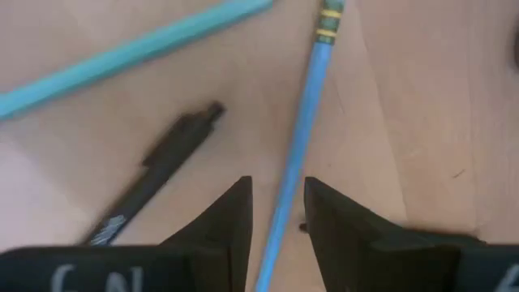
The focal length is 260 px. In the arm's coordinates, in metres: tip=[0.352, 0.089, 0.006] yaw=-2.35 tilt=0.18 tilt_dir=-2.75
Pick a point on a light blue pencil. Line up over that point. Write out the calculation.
Light blue pencil: pixel (304, 129)
Going straight down, the gripper lands at: (272, 163)
Offset right in the image: about 0.015 m
Offset up in the image: about 0.018 m
Image right, in the arm's axes = (cos(yaw), sin(yaw)) = (cos(-2.35), sin(-2.35)) = (-0.703, -0.711)
Image up, in the arm's axes = (-sin(yaw), cos(yaw)) = (0.711, -0.703)
Move = offset right * image right + offset up * image up = 0.015 * (-0.703, -0.711) + 0.018 * (0.711, -0.703) = (0.002, -0.023) m
New position = tip + move = (0.352, 0.089) + (0.002, -0.023) = (0.354, 0.066) m
Length of the move = sqrt(0.002^2 + (-0.023)^2) = 0.023 m
Lined up before the move (within 0.02 m)? 0.023 >= 0.02, so no
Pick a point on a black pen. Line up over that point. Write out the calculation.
Black pen: pixel (158, 175)
Going straight down, the gripper lands at: (272, 163)
Offset right in the image: about -0.052 m
Offset up in the image: about 0.002 m
Image right, in the arm's axes = (cos(yaw), sin(yaw)) = (cos(-2.35), sin(-2.35)) = (-0.703, -0.711)
Image up, in the arm's axes = (-sin(yaw), cos(yaw)) = (0.711, -0.703)
Move = offset right * image right + offset up * image up = -0.052 * (-0.703, -0.711) + 0.002 * (0.711, -0.703) = (0.038, 0.036) m
New position = tip + move = (0.352, 0.089) + (0.038, 0.036) = (0.390, 0.125) m
Length of the move = sqrt(0.038^2 + 0.036^2) = 0.052 m
Lined up before the move (within 0.02 m)? 0.052 >= 0.02, so no
